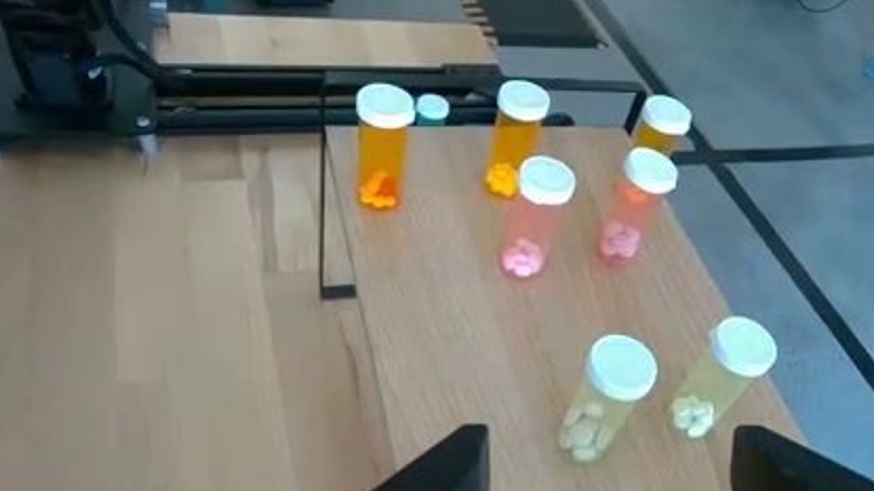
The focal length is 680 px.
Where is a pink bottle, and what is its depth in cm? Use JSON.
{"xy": [647, 184], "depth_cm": 34.1}
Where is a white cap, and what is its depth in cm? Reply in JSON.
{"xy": [622, 365], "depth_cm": 25.7}
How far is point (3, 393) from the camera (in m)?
0.405
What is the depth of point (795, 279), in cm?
200.2
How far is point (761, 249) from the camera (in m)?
2.052
